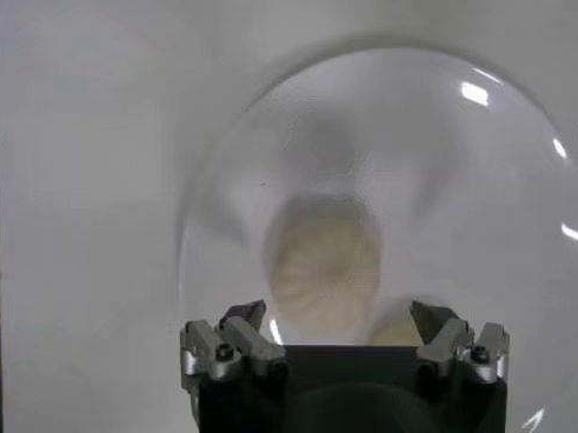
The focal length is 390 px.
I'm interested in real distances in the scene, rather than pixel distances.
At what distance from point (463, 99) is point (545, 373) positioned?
232 mm

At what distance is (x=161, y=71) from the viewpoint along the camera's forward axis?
0.915ft

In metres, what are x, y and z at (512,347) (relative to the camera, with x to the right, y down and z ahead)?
(0.181, 0.106, 0.296)

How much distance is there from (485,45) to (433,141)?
0.093m

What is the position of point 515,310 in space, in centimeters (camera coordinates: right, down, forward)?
(18.2, 7.5, 29.4)

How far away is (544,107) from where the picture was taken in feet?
0.973

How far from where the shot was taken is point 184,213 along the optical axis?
0.921 ft

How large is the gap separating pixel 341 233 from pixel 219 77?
0.469 feet

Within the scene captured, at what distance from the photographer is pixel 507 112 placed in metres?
0.280

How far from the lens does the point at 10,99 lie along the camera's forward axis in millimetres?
275

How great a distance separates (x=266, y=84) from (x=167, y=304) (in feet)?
0.568

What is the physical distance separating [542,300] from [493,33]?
0.218m

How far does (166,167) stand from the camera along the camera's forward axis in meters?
0.280

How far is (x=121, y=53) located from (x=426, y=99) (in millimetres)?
219

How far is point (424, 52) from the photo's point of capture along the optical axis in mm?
272

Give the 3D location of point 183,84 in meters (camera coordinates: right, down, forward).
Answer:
(-0.074, -0.094, 0.280)

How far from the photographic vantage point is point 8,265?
0.899ft

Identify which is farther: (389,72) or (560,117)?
(560,117)

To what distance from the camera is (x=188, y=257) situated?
266 millimetres
